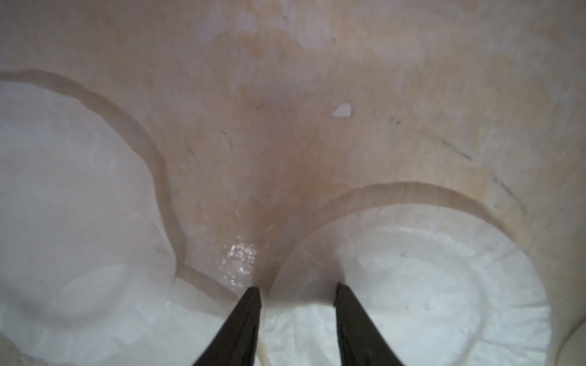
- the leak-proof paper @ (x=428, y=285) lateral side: right
